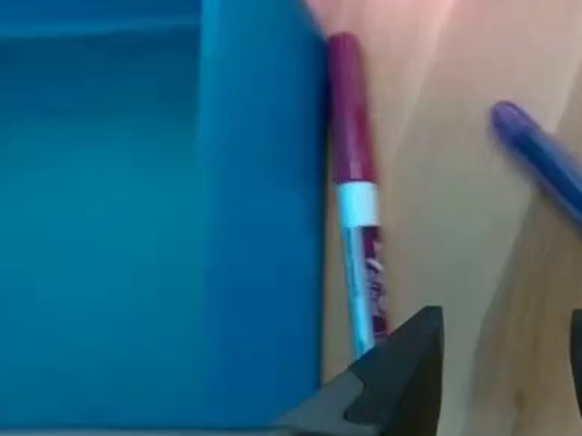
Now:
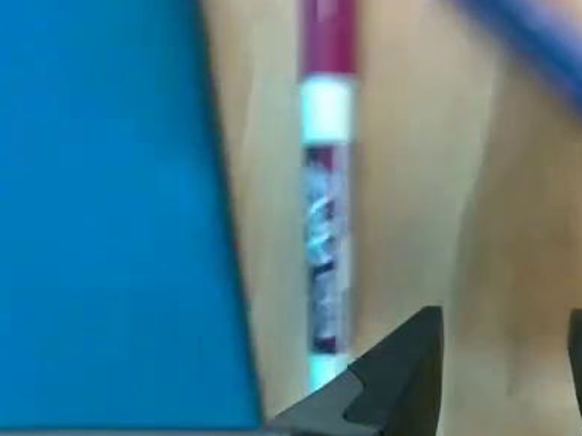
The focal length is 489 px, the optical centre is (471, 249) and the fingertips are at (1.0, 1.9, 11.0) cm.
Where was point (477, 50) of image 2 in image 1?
[515, 184]
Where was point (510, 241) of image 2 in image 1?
[525, 328]
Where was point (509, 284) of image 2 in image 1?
[520, 361]
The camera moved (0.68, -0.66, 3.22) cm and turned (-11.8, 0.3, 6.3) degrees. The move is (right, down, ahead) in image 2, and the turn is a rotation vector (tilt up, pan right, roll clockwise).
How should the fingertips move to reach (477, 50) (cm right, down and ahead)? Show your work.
In image 1: (515, 184)
Lens distortion: small
Without the rotation = (515, 184) rotated by (11.8, -0.3, -6.3) degrees = (501, 73)
Parallax in x = 501 - 477 = 24 px
Pixels from centre = 501 - 471 = 30 px
Depth = (focal length · move right - pixels from centre · move ahead) / parallax = (489 · 0.68 - 30 · 3.22) / 24 = (332.52 - 96.6) / 24 = 235.92 / 24 = 9.8 cm
Right of the camera = (x - centre x) · depth / focal length = (477 - 471) · 9.8 / 489 = 0.1 cm
Down from the camera = (y - centre y) · depth / focal length = (50 - 249) · 9.8 / 489 = -4.0 cm
Offset = (right, down, depth) - fingertips = (0.1, -4.0, 9.8) - (1.0, 1.9, 11.0) = (-0.9, -5.9, -1.2) cm
Between the fingers? no
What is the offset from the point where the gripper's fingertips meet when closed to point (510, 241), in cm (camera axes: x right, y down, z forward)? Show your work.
In image 1: (525, 328)
Lens distortion: small
Without the rotation = (525, 328) rotated by (11.8, -0.3, -6.3) degrees = (525, 221)
Parallax in y = 221 - 241 = -20 px
Pixels from centre = 221 - 249 = -28 px
Depth = (focal length · move down - pixels from centre · move ahead) / parallax = (489 · (-0.66) - (-28) · 3.22) / (-20) = (-322.74 - (-90.16)) / (-20) = -232.58 / (-20) = 11.6 cm
Right of the camera = (x - centre x) · depth / focal length = (510 - 471) · 11.6 / 489 = 0.9 cm
Down from the camera = (y - centre y) · depth / focal length = (241 - 249) · 11.6 / 489 = -0.2 cm
Offset = (right, down, depth) - fingertips = (0.9, -0.2, 11.6) - (1.0, 1.9, 11.0) = (-0.1, -2.1, 0.6) cm
Between the fingers? maybe
